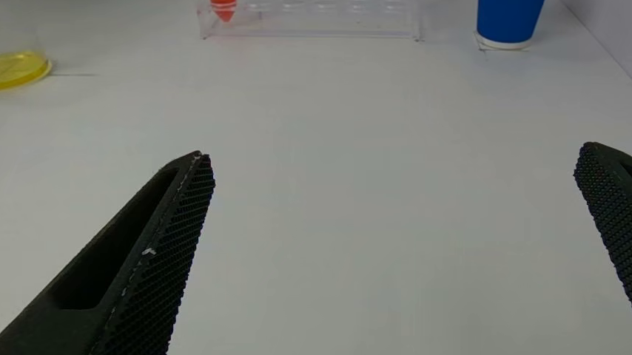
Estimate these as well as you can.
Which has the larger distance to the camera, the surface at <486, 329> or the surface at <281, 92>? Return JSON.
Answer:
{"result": "surface at <281, 92>"}
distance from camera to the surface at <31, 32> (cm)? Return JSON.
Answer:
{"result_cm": 46.5}
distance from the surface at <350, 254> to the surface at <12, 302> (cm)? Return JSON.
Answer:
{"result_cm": 18.3}
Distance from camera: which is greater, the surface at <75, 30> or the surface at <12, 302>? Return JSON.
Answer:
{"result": "surface at <75, 30>"}
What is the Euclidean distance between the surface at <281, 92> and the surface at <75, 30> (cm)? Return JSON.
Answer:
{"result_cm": 28.6}
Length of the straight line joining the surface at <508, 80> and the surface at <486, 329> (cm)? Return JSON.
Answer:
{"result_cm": 27.7}
